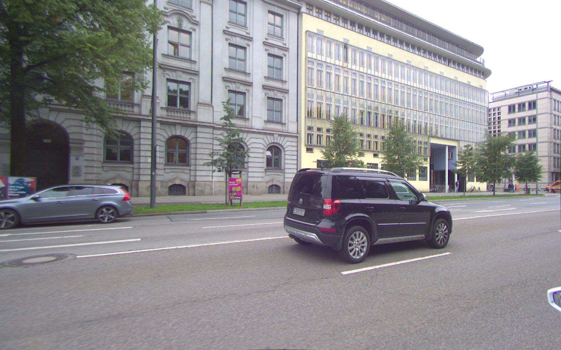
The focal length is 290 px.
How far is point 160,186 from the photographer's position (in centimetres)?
2299

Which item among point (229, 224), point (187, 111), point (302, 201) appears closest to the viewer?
point (302, 201)

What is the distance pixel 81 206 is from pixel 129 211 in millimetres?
1501

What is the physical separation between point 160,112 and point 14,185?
41.1 ft

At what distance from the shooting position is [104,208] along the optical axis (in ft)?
34.7

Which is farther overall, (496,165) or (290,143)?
(496,165)

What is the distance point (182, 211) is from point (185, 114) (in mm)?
12411

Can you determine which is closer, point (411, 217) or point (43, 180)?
point (411, 217)

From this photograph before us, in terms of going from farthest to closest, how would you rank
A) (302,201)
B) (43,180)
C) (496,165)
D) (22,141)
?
(496,165) > (43,180) > (22,141) > (302,201)

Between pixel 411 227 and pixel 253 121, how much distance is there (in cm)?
2287

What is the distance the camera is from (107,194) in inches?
418

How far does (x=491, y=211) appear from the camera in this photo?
12.7 m

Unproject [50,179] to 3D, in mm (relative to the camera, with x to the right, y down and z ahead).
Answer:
(-16090, 135, 19930)

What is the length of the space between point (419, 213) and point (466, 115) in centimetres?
4942

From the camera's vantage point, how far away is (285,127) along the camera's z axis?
95.9ft

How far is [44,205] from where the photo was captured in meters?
9.70

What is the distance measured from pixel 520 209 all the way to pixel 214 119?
21.9 metres

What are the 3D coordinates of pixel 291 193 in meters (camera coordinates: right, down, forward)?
(0.14, 0.24, 4.47)

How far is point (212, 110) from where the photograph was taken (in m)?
25.3

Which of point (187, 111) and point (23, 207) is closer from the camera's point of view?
point (23, 207)

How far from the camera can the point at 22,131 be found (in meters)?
12.1

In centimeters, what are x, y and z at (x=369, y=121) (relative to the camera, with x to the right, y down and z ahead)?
(1048, -648, 3490)

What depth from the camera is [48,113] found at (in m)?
18.9
